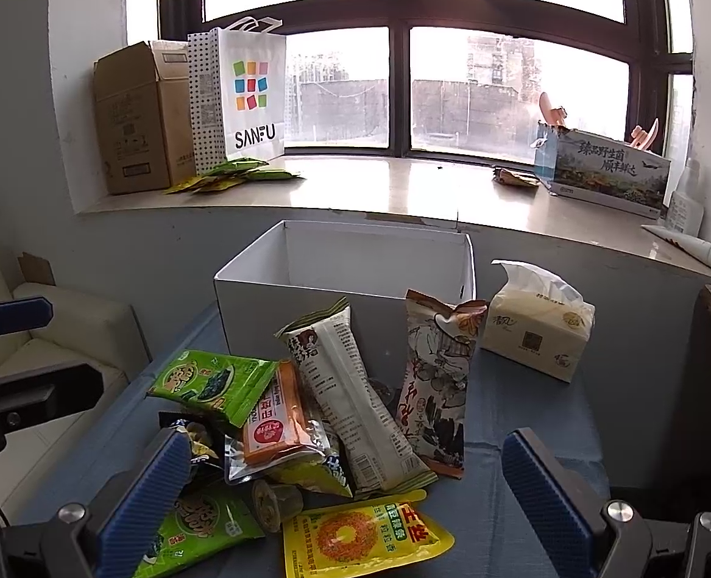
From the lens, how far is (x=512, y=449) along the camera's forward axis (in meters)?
0.098

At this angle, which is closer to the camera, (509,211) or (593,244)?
(593,244)

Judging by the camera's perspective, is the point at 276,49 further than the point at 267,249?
Yes

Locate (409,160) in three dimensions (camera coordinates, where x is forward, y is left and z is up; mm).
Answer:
(1020, -153, 369)

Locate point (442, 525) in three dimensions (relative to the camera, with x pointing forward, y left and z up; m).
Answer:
(0.271, -0.077, -0.201)

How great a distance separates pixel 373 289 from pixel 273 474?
14.14 inches

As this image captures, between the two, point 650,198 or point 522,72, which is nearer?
point 650,198

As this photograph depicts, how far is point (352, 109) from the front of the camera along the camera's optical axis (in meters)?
1.058

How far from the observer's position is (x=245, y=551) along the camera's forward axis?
0.247 meters

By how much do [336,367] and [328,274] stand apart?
0.302m

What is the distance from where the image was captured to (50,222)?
0.813m

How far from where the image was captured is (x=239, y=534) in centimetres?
24.8

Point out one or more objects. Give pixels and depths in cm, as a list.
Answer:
- long white pack [356, 398]: 30.5 cm
- brown illustrated pack [435, 386]: 32.4 cm
- yellow pouch [362, 538]: 24.1 cm
- printed carton [605, 172]: 68.7 cm
- tissue pack [538, 325]: 41.8 cm
- cardboard box [136, 117]: 74.6 cm

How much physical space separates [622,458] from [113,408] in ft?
3.322

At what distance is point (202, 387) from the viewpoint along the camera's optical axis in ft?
1.111

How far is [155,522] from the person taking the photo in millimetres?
74

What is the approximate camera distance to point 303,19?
0.928 meters

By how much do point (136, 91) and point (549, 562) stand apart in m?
1.113
